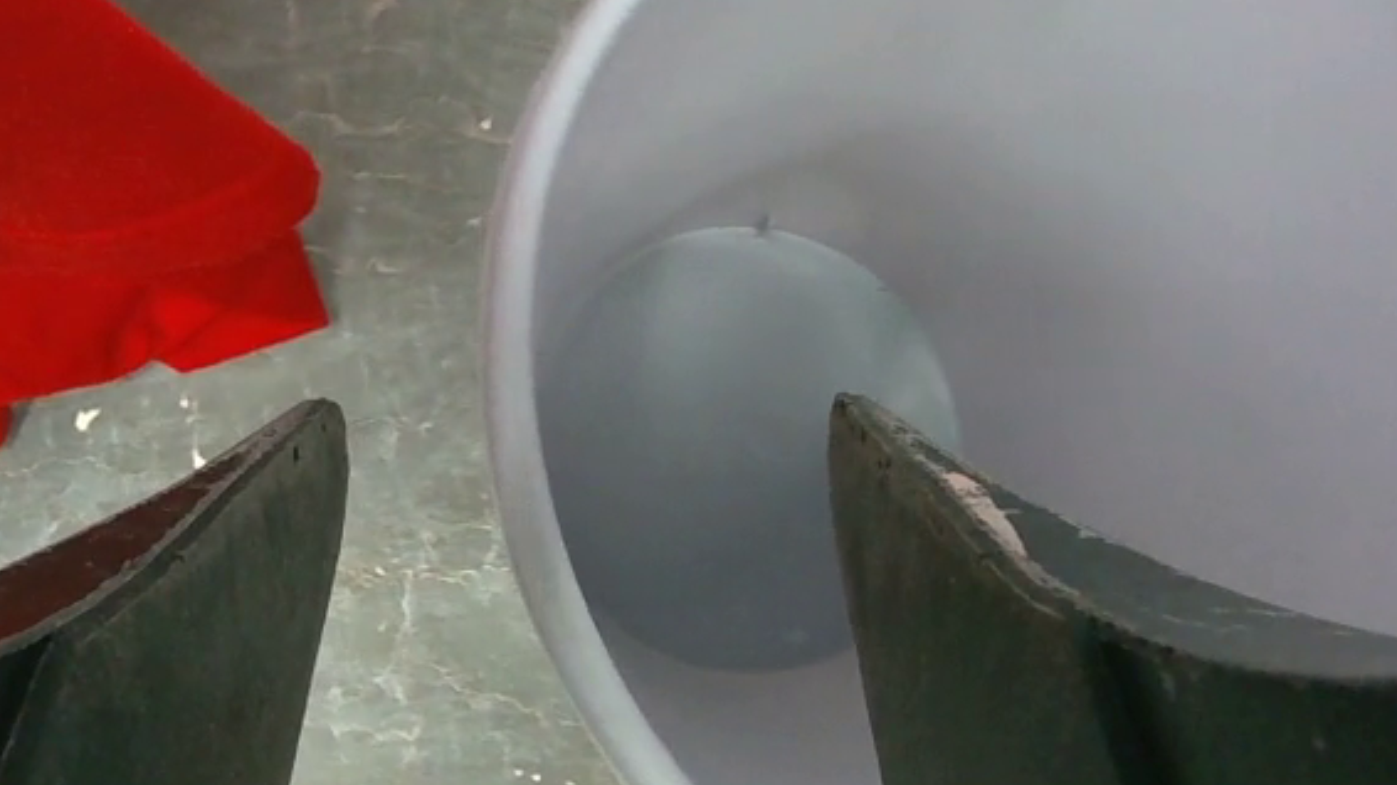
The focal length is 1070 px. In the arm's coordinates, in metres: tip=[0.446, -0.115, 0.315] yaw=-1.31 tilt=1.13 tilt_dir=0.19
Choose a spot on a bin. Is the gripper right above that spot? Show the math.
Bin: pixel (1114, 188)
Going straight down, the gripper lands at: (556, 448)
Offset right in the image ≈ 0.177 m
Offset up in the image ≈ 0.086 m
Image right, in the arm's axes = (cos(yaw), sin(yaw)) = (cos(-1.31), sin(-1.31)) = (0.258, -0.966)
Image up, in the arm's axes = (-sin(yaw), cos(yaw)) = (0.966, 0.258)
Move = offset right · image right + offset up · image up = 0.177 · (0.258, -0.966) + 0.086 · (0.966, 0.258) = (0.129, -0.149) m
New position = tip + move = (0.446, -0.115) + (0.129, -0.149) = (0.575, -0.264) m
Distance to move = √(0.129² + (-0.149)²) = 0.197 m
Lined up (within 0.02 m)? 0.197 ≥ 0.02, so no
